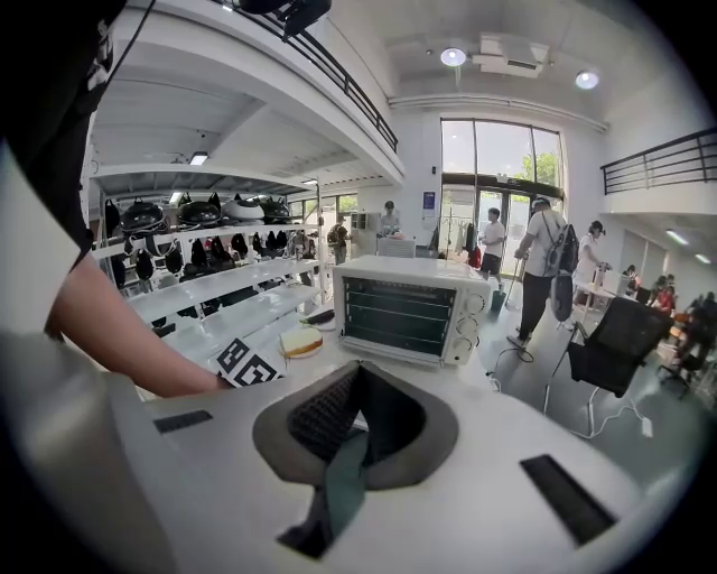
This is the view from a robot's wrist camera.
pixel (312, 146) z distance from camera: 2.59m
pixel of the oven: (415, 305)
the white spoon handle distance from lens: no white spoon handle visible
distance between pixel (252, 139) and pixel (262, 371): 3.37m
